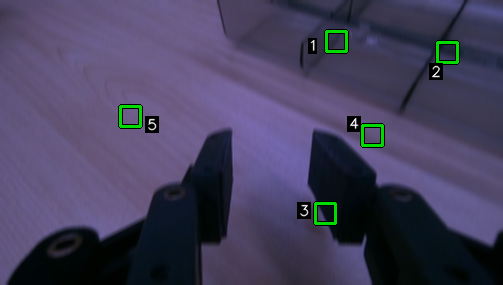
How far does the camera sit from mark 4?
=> About 0.132 m
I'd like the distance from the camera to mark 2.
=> About 0.159 m
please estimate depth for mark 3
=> About 0.084 m
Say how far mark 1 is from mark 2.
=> About 0.068 m
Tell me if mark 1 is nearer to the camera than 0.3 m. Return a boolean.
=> True
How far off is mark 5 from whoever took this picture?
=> About 0.159 m
